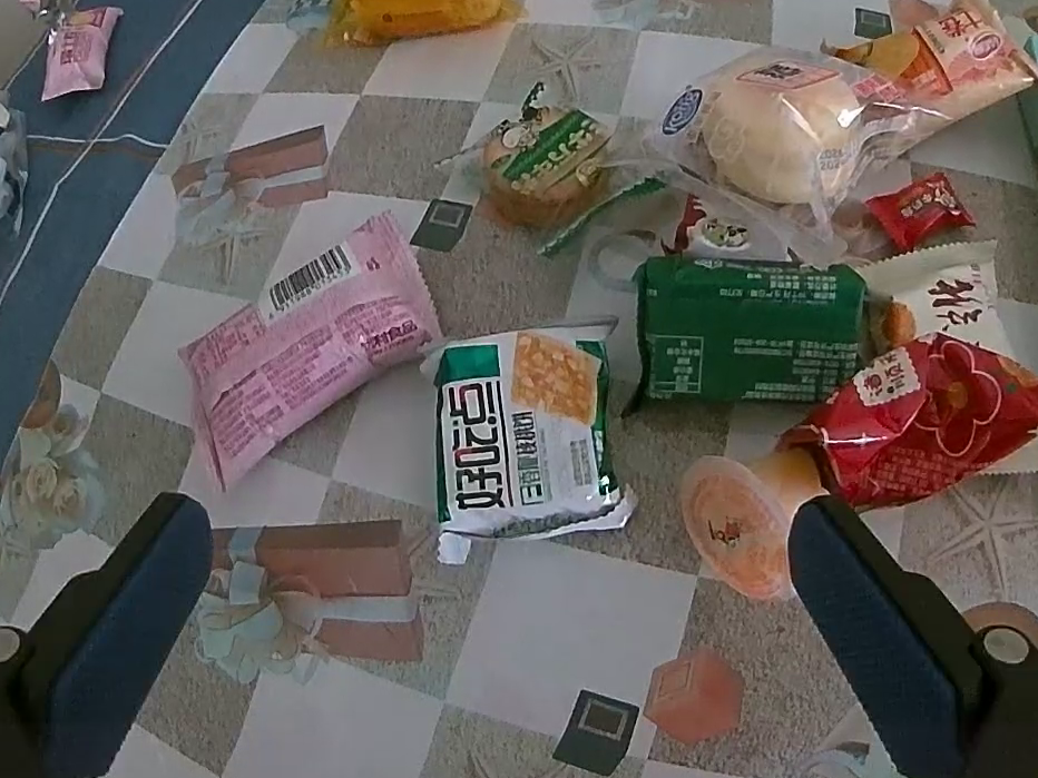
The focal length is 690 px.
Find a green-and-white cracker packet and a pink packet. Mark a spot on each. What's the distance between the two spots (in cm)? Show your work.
Green-and-white cracker packet: pixel (520, 401), depth ≈ 21.1 cm
Pink packet: pixel (353, 315), depth ≈ 23.2 cm
Gap across the image ≈ 6.2 cm
Depth gap = 23.2 − 21.1 = 2.1 cm
Distance = √(gap across the image² + depth gap²) = √(6.2² + 2.1²) = 6.5 cm
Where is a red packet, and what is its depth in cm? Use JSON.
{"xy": [941, 405], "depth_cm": 14.7}
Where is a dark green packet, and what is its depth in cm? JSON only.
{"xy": [724, 330], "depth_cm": 20.2}
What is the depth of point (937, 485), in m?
0.150
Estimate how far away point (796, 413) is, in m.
0.217
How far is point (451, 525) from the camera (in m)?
0.200
